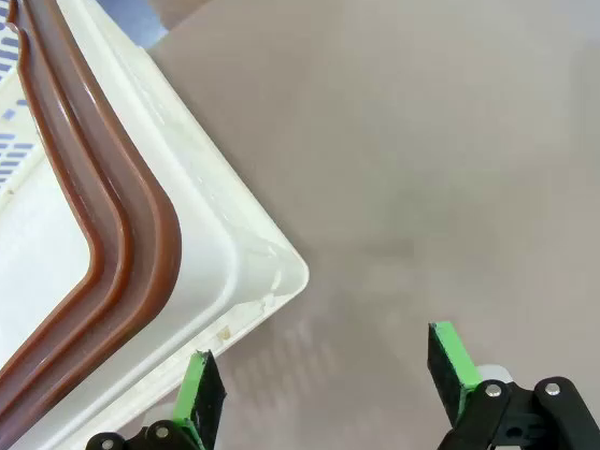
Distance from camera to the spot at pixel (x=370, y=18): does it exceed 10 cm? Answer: yes
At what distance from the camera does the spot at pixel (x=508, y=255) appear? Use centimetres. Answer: Its depth is about 24.3 cm.
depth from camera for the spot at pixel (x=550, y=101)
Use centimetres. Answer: It's roughly 25.6 cm from the lens.
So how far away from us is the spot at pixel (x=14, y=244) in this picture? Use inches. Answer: 10.9 in.
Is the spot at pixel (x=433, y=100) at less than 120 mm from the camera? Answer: no
